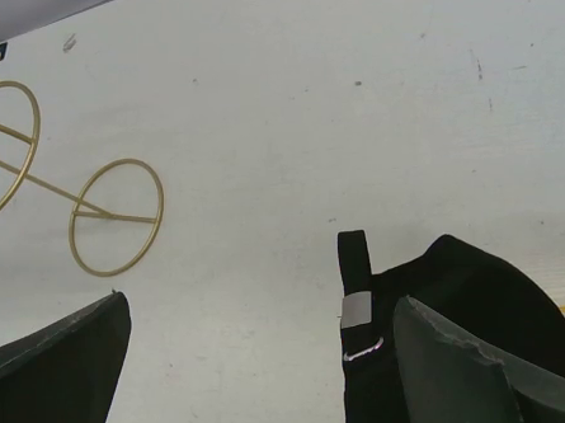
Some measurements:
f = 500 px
Operator: Tell me which of point (178, 147) and point (361, 81) sits nearer to the lens.
[A] point (361, 81)
[B] point (178, 147)
Robot: [A] point (361, 81)
Operator: What's the camera's distance to point (3, 375)?
[A] 8 centimetres
[B] 14 centimetres
[C] 5 centimetres
Robot: [A] 8 centimetres
Operator: Compute the norm of the vector from point (178, 147) to point (180, 363).
[A] 24 centimetres
[B] 45 centimetres
Robot: [A] 24 centimetres
Operator: Which of point (511, 141) and point (180, 363) is at the front, depth-wise?
[A] point (180, 363)
[B] point (511, 141)
Robot: [B] point (511, 141)
Operator: From the camera's point of view, is point (519, 181) more than 16 centimetres away?
[A] Yes
[B] No
Robot: [A] Yes
Operator: how far away is point (217, 379) from the camera in this shot
[A] 46 centimetres
[B] 81 centimetres
[C] 141 centimetres
[D] 245 centimetres
Robot: [A] 46 centimetres
Operator: For the log: distance between point (519, 181) and point (3, 375)?
[A] 10 centimetres
[B] 40 centimetres
[C] 20 centimetres
[D] 81 centimetres
Robot: [B] 40 centimetres
